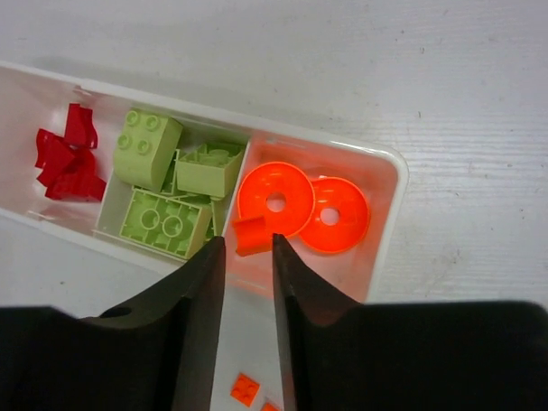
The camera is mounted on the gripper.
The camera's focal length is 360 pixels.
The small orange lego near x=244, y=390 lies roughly 15 centimeters from the fingertips.
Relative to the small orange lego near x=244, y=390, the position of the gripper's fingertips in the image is higher.
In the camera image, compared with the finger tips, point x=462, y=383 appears lower.
